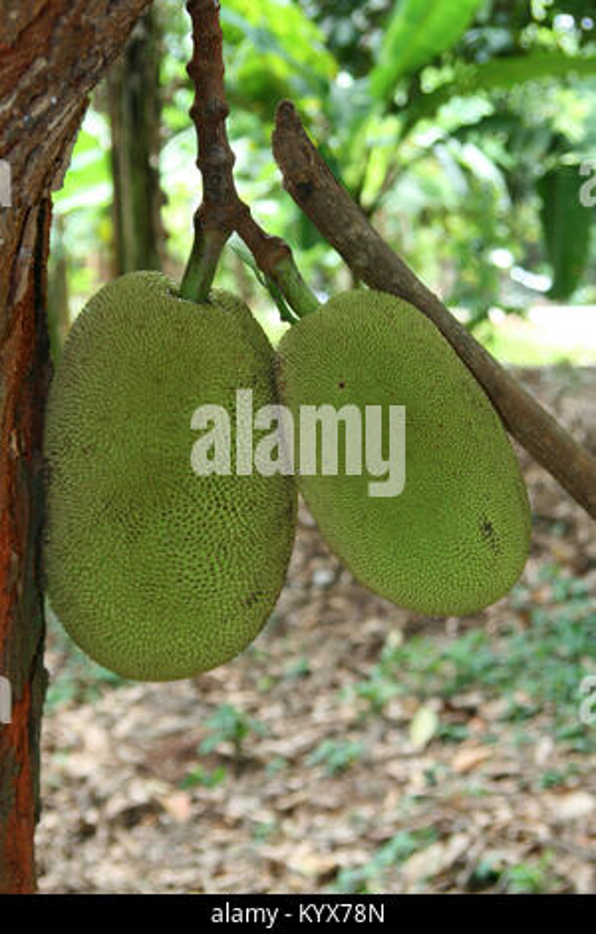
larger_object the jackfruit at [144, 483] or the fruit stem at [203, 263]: the jackfruit
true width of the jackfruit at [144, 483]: 0.21 m
